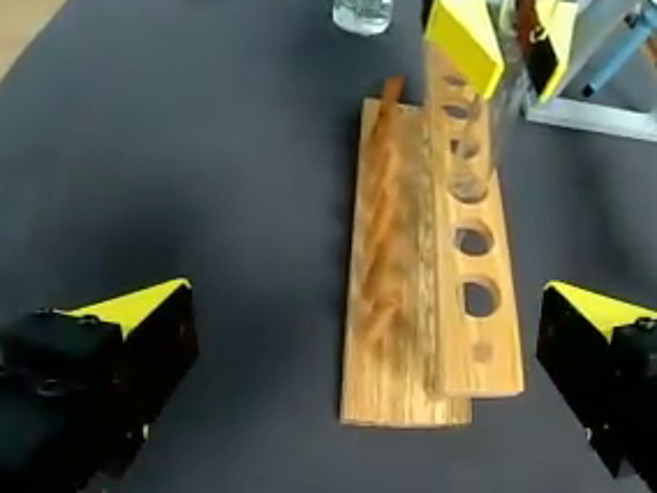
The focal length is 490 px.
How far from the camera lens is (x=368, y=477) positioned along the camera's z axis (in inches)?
9.33

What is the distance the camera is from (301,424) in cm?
25.0

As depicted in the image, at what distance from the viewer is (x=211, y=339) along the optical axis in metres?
0.270

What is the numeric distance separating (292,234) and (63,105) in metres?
0.219

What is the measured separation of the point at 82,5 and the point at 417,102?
35.7 centimetres

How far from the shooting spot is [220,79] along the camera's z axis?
0.380 meters

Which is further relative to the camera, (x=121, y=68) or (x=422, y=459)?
(x=121, y=68)

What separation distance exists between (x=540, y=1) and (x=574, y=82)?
346mm

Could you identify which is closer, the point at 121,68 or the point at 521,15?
the point at 521,15

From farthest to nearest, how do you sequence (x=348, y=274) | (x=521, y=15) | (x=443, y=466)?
1. (x=348, y=274)
2. (x=443, y=466)
3. (x=521, y=15)

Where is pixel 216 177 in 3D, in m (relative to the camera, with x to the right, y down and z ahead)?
(-0.077, -0.046, 0.329)

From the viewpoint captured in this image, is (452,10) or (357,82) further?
(357,82)

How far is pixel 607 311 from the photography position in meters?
0.084

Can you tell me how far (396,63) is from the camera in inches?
16.34

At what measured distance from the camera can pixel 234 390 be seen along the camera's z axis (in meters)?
0.256

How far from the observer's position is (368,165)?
330mm

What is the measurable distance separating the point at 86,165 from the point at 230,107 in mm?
121

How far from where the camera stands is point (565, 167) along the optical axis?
0.367 metres

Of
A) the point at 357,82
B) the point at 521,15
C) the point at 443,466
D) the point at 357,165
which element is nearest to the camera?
the point at 521,15

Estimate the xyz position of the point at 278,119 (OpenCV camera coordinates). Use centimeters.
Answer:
(-3.9, -9.6, 36.4)

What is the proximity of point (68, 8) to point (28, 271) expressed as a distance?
0.305m

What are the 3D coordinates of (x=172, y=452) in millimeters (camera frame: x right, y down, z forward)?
(-81, 112, 233)

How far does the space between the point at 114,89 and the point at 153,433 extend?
269mm
